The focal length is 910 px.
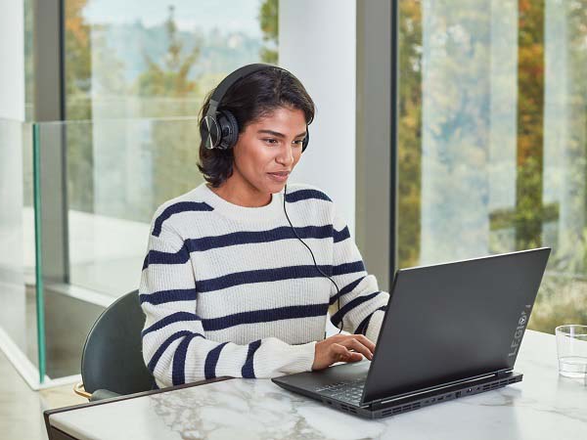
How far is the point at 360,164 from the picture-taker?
3162 millimetres

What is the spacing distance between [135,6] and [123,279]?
5.56 feet

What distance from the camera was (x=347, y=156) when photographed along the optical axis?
3.21 m

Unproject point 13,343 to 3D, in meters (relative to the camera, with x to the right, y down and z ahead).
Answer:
(-1.46, 0.65, 4.71)

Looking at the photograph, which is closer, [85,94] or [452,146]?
[452,146]

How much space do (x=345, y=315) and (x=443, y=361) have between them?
0.55 metres

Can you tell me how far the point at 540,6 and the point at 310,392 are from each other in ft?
5.52

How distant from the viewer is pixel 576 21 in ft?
8.65

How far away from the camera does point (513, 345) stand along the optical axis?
5.30 ft

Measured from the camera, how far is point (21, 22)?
172 inches

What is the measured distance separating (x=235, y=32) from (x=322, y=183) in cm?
181

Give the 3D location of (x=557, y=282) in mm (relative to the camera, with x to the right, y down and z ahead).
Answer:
(777, 183, 2722)

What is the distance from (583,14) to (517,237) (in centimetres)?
69

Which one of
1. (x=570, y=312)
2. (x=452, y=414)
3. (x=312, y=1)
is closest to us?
(x=452, y=414)

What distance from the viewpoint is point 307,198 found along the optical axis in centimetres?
208

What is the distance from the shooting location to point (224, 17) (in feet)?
16.0

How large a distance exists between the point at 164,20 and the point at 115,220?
143cm

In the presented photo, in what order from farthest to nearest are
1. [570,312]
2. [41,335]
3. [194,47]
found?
1. [194,47]
2. [41,335]
3. [570,312]

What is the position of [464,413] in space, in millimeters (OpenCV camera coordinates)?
(265, 300, 1426)

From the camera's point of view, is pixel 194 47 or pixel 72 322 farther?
pixel 194 47

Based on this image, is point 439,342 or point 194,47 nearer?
point 439,342

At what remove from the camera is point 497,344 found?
1578 millimetres

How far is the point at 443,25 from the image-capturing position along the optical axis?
9.87 ft
